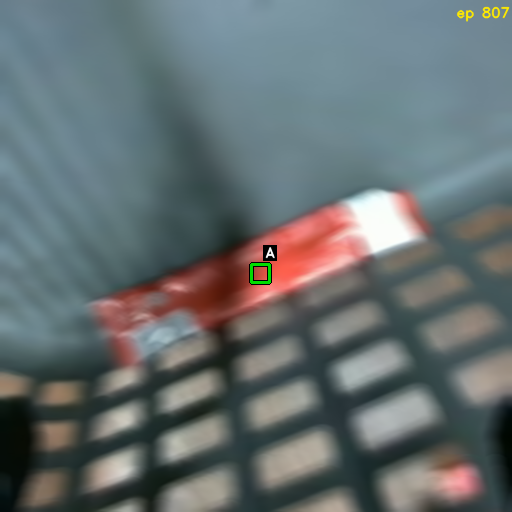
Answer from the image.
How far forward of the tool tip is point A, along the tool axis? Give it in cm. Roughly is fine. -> 11
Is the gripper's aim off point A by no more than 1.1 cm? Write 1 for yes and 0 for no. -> 0
